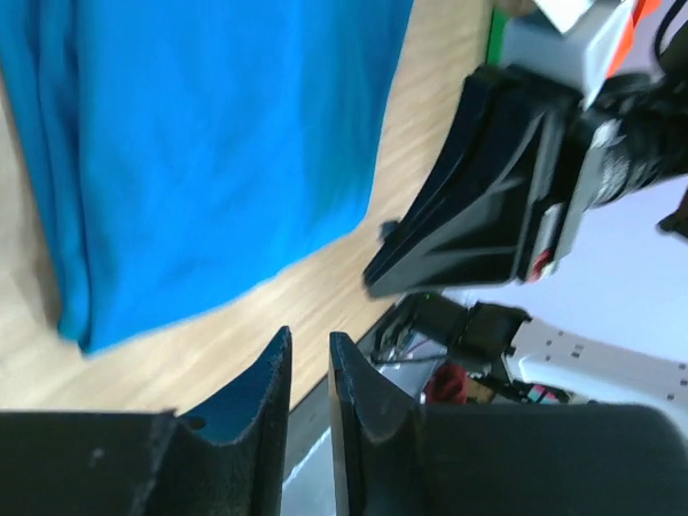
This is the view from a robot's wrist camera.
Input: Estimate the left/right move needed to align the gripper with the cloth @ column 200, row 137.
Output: 1.7 in left, approximately.
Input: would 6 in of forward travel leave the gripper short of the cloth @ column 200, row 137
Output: Nope.
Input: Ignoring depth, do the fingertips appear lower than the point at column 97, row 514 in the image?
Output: Nope.
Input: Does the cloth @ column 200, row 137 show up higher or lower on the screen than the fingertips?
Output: The cloth @ column 200, row 137 is higher in the image.
